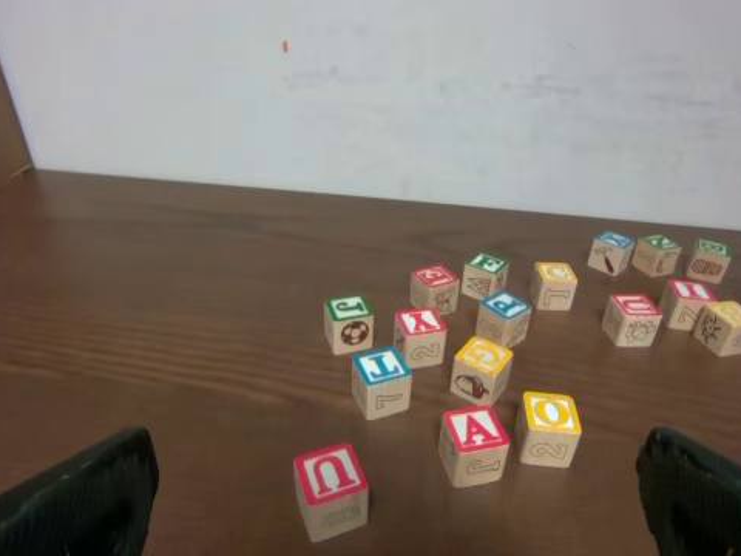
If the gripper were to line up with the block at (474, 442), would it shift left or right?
Right
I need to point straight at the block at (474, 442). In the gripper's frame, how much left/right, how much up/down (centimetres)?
4.4 cm to the right, 12.5 cm down
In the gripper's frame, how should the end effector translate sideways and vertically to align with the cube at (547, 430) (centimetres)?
8.6 cm to the right, 12.6 cm down
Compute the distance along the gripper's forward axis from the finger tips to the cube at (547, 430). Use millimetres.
143 mm
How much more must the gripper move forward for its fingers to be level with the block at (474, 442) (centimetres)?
13.2 cm
